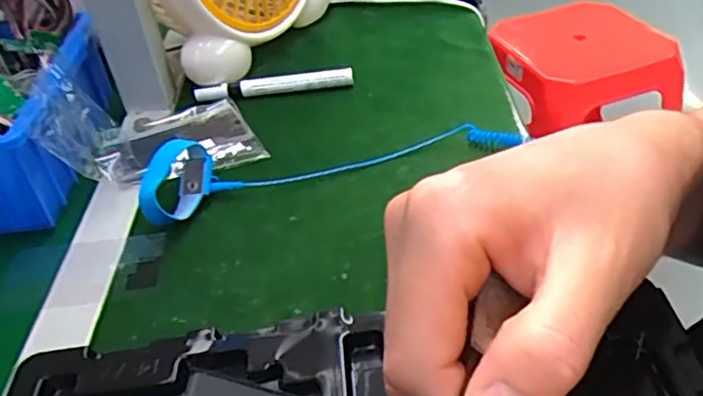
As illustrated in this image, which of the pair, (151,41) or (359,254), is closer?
(359,254)

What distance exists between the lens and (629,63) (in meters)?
1.117

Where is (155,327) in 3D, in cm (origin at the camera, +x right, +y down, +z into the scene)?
(-11.9, 7.9, 39.0)

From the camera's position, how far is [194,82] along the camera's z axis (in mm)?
580

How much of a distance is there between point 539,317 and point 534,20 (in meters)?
1.157

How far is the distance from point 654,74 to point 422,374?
3.720ft

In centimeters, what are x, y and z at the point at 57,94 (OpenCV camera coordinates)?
(-21.1, -7.4, 45.9)

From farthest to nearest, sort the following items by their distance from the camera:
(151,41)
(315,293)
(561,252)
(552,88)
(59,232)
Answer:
1. (552,88)
2. (151,41)
3. (59,232)
4. (315,293)
5. (561,252)

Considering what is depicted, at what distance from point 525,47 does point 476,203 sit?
1079 mm

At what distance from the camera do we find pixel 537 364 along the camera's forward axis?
0.486 feet

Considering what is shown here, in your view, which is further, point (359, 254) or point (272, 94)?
point (272, 94)

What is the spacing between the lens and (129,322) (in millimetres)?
391

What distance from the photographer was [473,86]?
0.545 metres

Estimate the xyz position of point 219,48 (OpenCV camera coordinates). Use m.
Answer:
(-0.120, -0.136, 0.583)

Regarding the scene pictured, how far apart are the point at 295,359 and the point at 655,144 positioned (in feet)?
0.519

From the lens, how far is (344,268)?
40.9cm

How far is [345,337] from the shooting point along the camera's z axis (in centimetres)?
26.8

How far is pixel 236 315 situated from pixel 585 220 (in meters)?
0.268

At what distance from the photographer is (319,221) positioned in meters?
0.448

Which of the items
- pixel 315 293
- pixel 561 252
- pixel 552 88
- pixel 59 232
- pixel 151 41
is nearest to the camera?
pixel 561 252

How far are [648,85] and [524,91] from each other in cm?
22.3

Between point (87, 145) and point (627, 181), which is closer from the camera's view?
point (627, 181)

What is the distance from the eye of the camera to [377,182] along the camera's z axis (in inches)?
18.47
